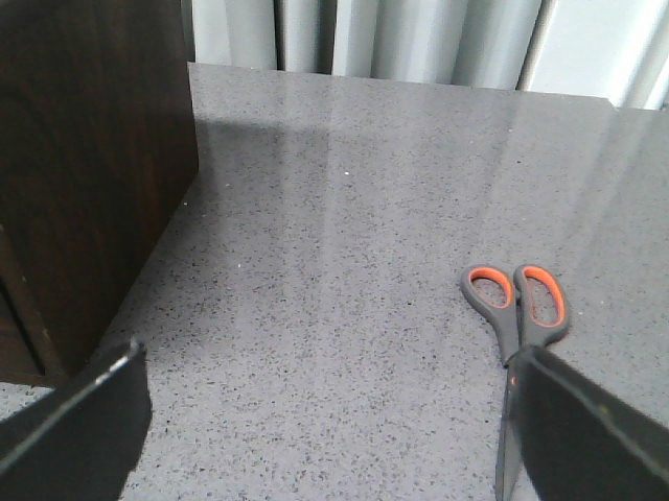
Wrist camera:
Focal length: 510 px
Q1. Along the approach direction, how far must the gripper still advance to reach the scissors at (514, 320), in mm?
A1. about 213 mm

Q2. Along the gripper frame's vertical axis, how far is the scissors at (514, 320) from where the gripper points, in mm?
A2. down by 107 mm

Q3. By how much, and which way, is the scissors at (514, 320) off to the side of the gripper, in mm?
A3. right by 124 mm

